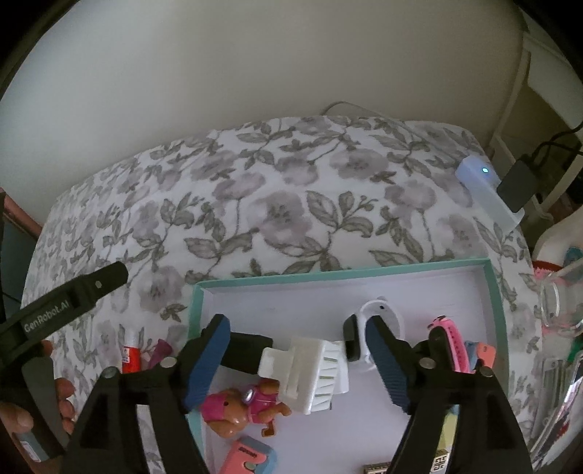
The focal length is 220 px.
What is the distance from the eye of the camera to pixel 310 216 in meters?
0.240

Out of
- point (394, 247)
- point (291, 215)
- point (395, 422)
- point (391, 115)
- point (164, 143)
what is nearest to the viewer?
point (395, 422)

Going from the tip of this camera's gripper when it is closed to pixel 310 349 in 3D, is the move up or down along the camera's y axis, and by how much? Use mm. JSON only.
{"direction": "down", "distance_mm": 22}

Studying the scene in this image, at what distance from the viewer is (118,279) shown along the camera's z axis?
13.0cm

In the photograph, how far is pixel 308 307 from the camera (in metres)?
0.198

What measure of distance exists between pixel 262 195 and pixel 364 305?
171 mm

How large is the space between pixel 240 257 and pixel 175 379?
0.567ft

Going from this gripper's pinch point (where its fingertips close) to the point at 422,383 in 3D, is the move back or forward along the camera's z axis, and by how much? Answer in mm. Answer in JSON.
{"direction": "back", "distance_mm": 68}

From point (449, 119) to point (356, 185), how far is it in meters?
0.299

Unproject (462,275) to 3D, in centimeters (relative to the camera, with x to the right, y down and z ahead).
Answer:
(17.3, 1.9, 18.5)

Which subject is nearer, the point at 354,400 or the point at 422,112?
the point at 354,400

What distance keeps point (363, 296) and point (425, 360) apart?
0.420 feet

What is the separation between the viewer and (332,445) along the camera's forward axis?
143 mm

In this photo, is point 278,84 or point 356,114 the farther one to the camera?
point 356,114

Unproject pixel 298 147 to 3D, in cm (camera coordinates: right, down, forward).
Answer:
(0.5, -15.4, 29.0)

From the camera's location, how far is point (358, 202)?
0.239m

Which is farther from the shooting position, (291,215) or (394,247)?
(291,215)

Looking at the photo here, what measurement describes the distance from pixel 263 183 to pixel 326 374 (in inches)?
8.86

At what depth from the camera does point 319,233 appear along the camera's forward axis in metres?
0.230

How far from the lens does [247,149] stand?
1.002ft

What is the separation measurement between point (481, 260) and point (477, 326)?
66 millimetres

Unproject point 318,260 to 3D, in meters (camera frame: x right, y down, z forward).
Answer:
(0.023, 0.004, 0.219)

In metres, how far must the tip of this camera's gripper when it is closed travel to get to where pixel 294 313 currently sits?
0.070

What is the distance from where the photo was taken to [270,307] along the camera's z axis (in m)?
0.203

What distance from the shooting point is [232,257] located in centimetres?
23.3

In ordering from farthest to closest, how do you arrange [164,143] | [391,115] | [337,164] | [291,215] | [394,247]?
[164,143] → [391,115] → [337,164] → [291,215] → [394,247]

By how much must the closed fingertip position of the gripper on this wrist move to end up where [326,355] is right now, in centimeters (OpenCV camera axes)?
(1.9, 2.5, 0.2)
